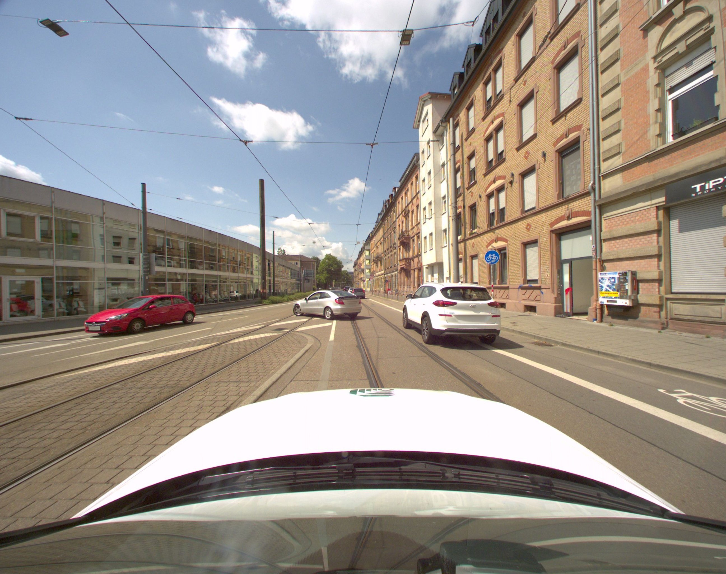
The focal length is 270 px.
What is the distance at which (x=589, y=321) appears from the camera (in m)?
9.29

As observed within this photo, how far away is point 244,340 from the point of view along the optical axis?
803 cm

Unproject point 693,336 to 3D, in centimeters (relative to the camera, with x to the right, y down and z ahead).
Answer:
(768, 118, 641)

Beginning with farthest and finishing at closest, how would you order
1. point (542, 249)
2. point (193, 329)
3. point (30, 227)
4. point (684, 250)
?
1. point (30, 227)
2. point (542, 249)
3. point (193, 329)
4. point (684, 250)

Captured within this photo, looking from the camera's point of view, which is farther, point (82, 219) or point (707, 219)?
point (82, 219)

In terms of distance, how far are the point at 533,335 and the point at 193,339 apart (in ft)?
34.2

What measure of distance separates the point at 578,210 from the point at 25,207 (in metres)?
26.3

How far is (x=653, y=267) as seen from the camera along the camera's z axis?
7613mm

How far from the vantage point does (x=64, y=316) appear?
1492 cm

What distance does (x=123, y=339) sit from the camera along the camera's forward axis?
936 centimetres

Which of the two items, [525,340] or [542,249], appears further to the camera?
[542,249]

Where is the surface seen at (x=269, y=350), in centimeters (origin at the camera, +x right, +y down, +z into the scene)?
(-243, 158, 666)

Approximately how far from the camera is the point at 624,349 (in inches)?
232

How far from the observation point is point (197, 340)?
27.3 feet

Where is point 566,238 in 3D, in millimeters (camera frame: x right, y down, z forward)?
(7897, -1848, 10827)

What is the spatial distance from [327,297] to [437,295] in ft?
25.1

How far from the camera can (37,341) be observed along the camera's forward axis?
9876 mm

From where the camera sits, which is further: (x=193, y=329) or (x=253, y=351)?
(x=193, y=329)

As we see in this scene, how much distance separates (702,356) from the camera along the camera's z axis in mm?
5057

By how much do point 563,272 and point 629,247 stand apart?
288 centimetres

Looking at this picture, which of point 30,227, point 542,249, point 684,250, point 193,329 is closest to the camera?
point 684,250

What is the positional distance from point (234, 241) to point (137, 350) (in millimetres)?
25337

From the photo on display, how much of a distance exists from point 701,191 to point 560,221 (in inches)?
173
